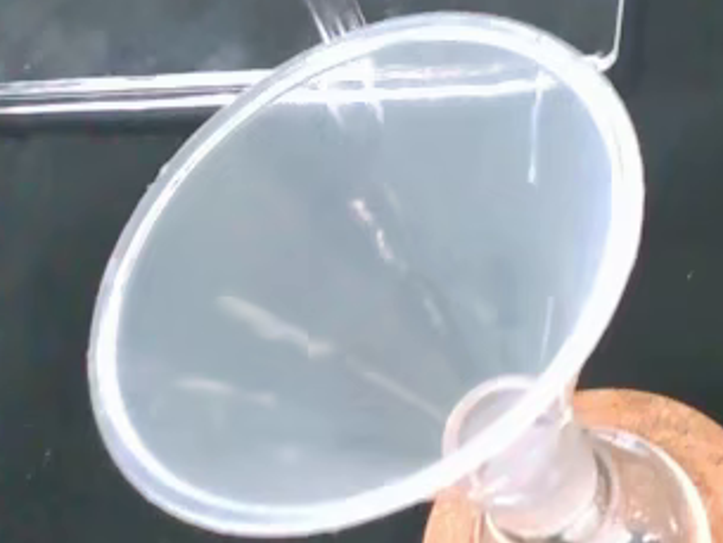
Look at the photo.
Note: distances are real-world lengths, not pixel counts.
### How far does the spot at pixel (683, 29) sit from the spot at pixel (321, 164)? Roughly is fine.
It comes to 8in.

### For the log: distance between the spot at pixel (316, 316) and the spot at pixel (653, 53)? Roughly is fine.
I get 8in.

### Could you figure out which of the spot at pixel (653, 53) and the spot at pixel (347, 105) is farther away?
It's the spot at pixel (653, 53).

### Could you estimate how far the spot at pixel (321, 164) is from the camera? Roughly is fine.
It's 10in away.

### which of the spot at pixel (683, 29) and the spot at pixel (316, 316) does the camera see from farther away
The spot at pixel (683, 29) is farther.

